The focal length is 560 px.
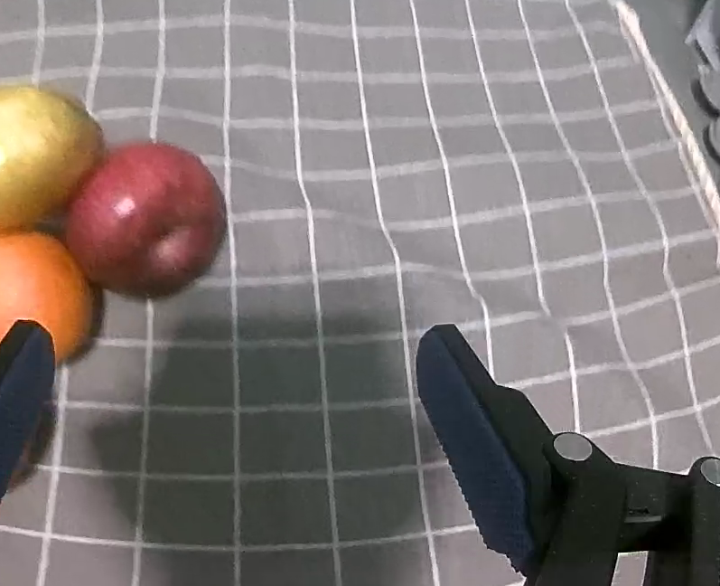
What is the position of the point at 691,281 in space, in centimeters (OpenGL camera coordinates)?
(19.2, -0.3, -28.1)

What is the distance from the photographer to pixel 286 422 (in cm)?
24.7

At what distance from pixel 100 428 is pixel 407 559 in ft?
0.483

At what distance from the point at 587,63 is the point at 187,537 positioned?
35.5 cm

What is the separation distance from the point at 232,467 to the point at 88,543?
7.2 cm

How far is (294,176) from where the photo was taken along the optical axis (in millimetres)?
293

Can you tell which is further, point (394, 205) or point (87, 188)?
point (394, 205)

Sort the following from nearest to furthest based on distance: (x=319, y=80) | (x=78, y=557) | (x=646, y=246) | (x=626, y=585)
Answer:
(x=78, y=557)
(x=626, y=585)
(x=646, y=246)
(x=319, y=80)

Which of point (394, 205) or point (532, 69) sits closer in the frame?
point (394, 205)

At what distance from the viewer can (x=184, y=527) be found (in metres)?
0.214

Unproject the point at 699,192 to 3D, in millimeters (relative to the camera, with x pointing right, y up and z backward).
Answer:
(215, 49, -297)

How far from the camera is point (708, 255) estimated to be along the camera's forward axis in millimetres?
284

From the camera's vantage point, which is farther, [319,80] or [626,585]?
[319,80]

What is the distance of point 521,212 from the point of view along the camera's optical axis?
295 mm

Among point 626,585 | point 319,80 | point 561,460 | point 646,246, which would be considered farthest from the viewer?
point 319,80

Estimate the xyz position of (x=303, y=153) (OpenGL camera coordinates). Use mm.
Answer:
(-31, 76, -297)

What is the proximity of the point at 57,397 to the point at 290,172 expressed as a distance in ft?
0.549

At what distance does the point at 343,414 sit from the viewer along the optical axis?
25.3 cm

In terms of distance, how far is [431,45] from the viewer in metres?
0.326

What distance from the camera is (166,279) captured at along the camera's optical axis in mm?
237

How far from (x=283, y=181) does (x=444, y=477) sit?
17.0 centimetres

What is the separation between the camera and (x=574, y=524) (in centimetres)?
6.9

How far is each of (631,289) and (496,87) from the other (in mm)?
148
